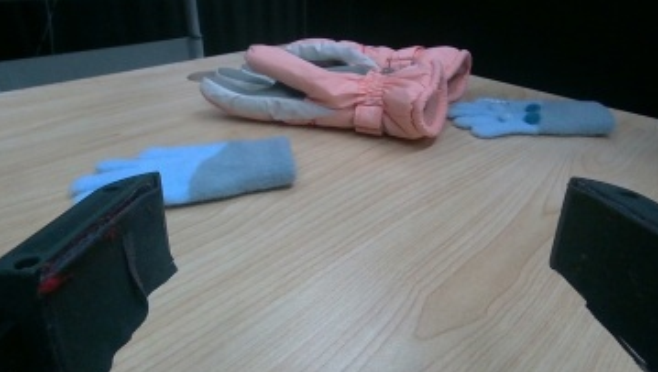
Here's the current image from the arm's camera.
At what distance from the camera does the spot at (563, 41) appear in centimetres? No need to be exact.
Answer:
50 centimeters
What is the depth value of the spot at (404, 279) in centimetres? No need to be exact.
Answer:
19 centimeters
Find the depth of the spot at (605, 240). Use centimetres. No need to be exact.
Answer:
8 centimeters
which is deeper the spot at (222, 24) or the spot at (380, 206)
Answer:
The spot at (222, 24)
